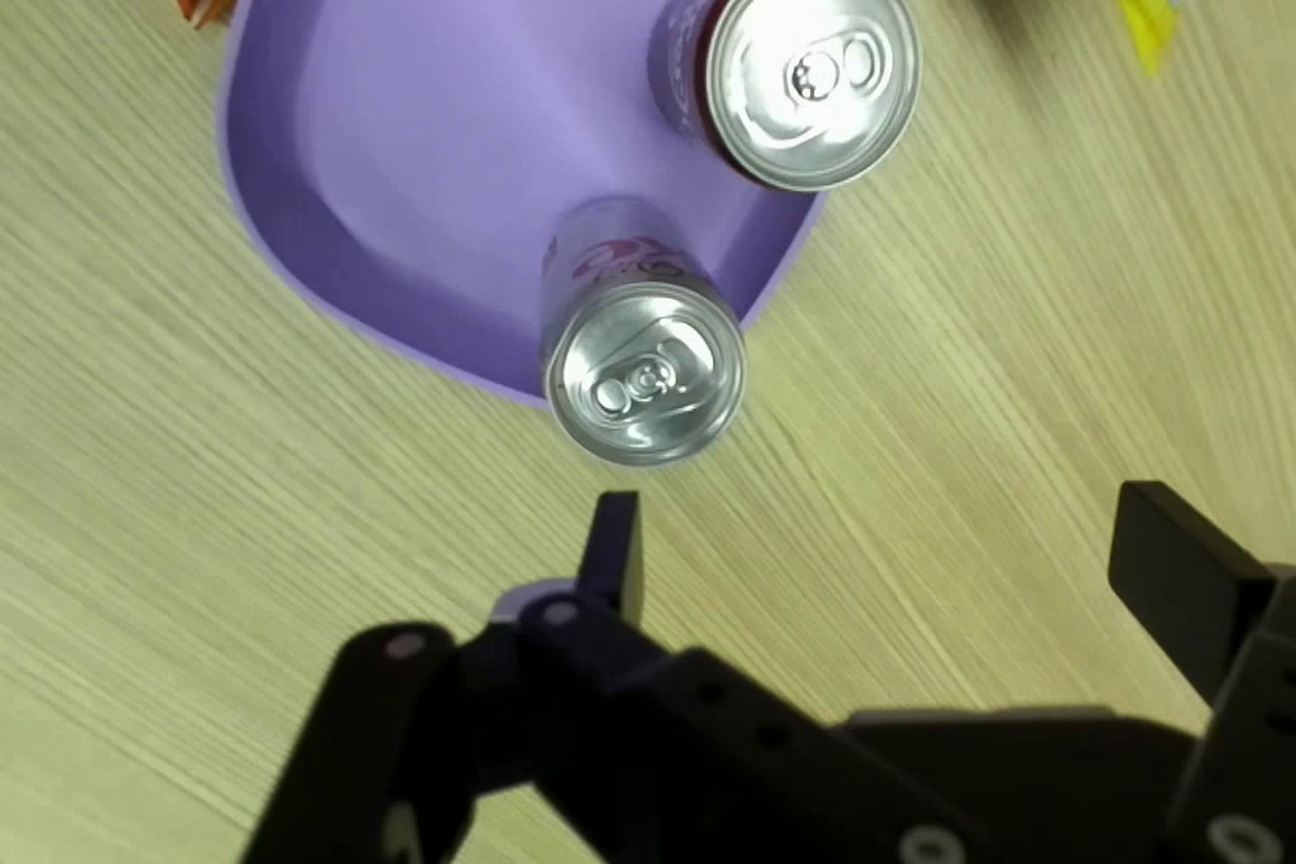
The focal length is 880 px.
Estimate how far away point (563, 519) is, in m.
0.374
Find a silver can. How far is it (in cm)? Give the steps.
Position in the image: (643, 340)
Edge pixels: (545, 331), (739, 331)
Size in pixels = 739 - 545 = 194 px
Actual size ≈ 5.1 cm
Depth = focal length * actual size / size in pixels = 880 * 5.1 / 194 = 23.1 cm
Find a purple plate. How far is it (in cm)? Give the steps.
Position in the image: (436, 118)
Edge pixels: (233, 202), (821, 202)
Size in pixels = 821 - 233 = 588 px
Actual size ≈ 18.9 cm
Depth = focal length * actual size / size in pixels = 880 * 18.9 / 588 = 28.3 cm
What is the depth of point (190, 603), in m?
0.364
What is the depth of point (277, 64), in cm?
27.6
